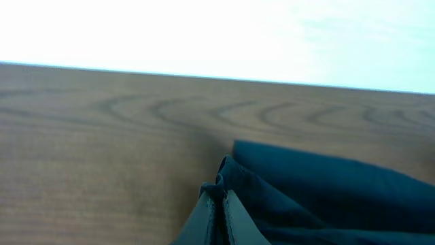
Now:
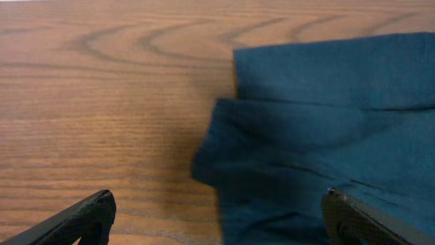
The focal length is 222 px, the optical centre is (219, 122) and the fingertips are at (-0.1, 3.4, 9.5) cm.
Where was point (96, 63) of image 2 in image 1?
[115, 122]
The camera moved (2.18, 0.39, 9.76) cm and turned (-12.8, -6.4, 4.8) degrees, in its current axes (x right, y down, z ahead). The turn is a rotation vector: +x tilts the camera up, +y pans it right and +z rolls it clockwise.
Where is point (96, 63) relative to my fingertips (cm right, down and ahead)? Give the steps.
Same point in image 1: (115, 122)
Lens distortion: small
Corrected for the turn = (115, 122) rotated by (12.8, 6.4, -4.8) degrees = (140, 80)
Disparity in x = 140 - 96 = 44 px
Pixels from centre = 140 - 219 = -79 px
Depth = (focal length × move right - pixels from centre × move ahead) / disparity = (222 × 2.18 - (-79) × 9.76) / 44 = (483.96 - (-771.04)) / 44 = 1255 / 44 = 28.5 cm
Right of the camera ≈ -16.0 cm
Down from the camera ≈ -7.7 cm
Offset = (right, down, depth) - fingertips = (-16.0, -7.7, 28.5) - (-0.1, 3.4, 9.5) = (-15.9, -11.1, 19.0) cm
Would closing now pinch that exact spot? no
